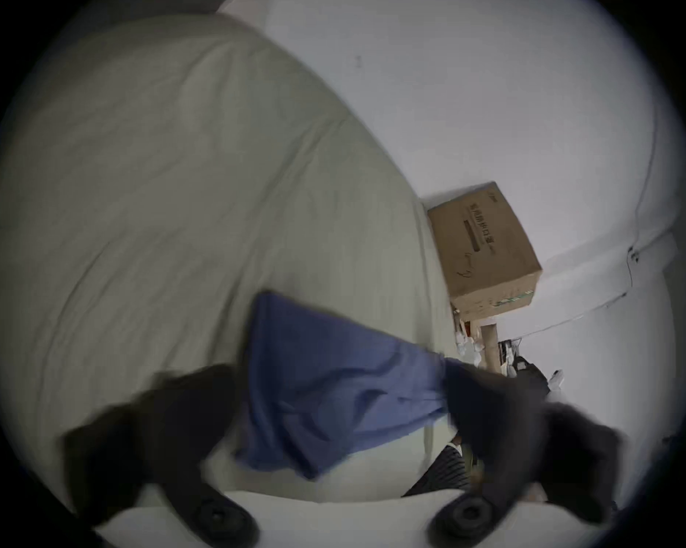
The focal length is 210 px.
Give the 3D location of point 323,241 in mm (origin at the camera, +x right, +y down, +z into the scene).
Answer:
(-24, -39, 250)

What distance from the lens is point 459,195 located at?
3.539 ft

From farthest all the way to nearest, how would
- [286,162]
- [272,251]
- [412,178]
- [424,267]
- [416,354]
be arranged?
[412,178] → [424,267] → [416,354] → [286,162] → [272,251]

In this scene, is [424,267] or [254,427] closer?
[254,427]

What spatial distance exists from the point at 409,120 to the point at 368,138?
32.6 centimetres

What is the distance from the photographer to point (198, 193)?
0.448 ft

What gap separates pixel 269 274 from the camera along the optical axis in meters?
0.176

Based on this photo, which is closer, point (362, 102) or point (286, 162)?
point (286, 162)

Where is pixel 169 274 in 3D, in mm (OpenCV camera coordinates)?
(-116, 1, 108)

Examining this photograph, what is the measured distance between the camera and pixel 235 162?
17.4cm

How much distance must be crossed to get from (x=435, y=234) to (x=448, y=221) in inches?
4.47

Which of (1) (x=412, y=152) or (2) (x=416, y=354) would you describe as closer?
(2) (x=416, y=354)

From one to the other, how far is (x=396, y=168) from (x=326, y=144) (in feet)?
2.000

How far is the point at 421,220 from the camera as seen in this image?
905mm

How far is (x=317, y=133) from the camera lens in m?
0.334

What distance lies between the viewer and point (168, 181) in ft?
0.378

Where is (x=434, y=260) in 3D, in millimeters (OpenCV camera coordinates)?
(396, -58, 847)

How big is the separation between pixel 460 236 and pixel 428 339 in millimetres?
769

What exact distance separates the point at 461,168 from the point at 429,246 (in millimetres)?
529

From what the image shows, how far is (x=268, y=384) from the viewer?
139 millimetres

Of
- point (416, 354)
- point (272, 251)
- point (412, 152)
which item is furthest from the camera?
point (412, 152)

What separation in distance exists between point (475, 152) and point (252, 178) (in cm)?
112.0

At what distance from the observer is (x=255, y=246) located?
17.2 centimetres
